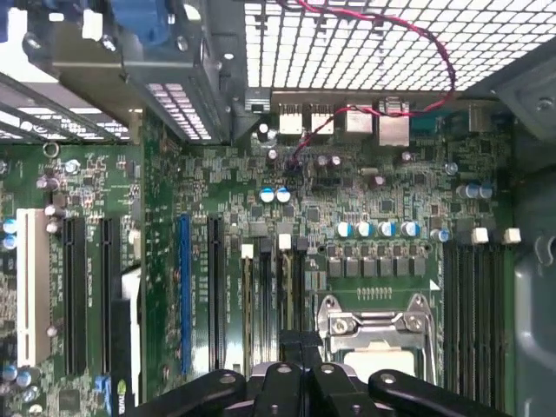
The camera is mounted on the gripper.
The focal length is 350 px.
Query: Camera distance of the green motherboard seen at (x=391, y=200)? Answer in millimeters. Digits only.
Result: 212
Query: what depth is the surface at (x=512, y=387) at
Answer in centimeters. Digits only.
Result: 21.5
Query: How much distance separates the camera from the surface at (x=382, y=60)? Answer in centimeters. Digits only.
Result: 14.0
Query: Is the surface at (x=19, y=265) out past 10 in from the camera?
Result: no
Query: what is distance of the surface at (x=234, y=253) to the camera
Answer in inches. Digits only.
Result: 8.1
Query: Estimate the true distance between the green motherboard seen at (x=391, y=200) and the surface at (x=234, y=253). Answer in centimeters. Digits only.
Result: 10.1
